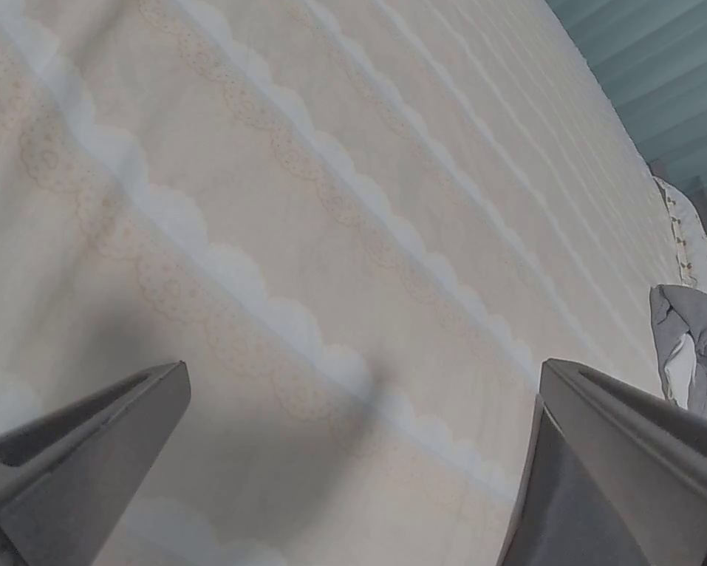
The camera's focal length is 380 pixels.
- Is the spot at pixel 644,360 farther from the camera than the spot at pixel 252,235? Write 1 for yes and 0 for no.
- 1
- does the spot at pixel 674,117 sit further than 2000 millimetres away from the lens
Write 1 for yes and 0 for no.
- 0
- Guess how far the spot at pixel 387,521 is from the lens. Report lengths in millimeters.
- ~152 millimetres
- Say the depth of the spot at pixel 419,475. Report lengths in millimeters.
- ~168 millimetres
